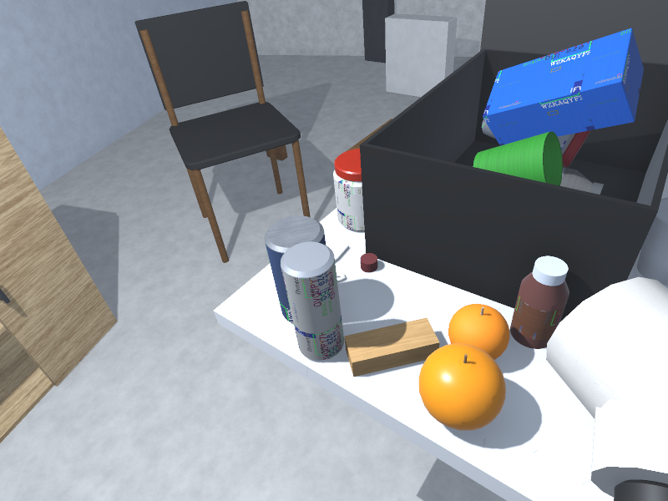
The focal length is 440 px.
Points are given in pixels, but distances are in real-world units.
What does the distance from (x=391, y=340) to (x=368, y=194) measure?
188mm

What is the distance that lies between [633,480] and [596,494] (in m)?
0.15

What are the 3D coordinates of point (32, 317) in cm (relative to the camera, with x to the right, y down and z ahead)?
(-88.7, 19.8, 129.7)

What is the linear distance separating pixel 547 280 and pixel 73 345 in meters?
1.50

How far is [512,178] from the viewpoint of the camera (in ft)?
1.43

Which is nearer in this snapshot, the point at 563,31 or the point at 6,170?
the point at 563,31

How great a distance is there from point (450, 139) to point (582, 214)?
0.37m

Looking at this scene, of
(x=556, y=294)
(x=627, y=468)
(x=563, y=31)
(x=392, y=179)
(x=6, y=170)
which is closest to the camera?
(x=627, y=468)

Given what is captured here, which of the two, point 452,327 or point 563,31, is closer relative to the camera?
point 452,327

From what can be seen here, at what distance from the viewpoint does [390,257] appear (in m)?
0.60

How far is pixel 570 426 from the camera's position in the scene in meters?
0.41

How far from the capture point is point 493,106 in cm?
58.4

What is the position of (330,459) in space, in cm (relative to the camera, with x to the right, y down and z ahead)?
(-1.0, 54.7, 115.2)

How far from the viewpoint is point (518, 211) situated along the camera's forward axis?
17.71 inches

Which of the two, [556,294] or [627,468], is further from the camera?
[556,294]

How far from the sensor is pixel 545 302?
436 millimetres

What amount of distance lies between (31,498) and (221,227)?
1186mm

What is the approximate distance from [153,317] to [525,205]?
147.8cm

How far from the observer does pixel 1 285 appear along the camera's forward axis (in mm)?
1196

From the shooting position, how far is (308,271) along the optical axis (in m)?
0.41

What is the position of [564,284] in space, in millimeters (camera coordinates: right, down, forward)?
(227, 33, 435)

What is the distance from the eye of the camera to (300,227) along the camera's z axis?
48.5 cm

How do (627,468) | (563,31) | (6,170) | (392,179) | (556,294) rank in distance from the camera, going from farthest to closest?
1. (6,170)
2. (563,31)
3. (392,179)
4. (556,294)
5. (627,468)
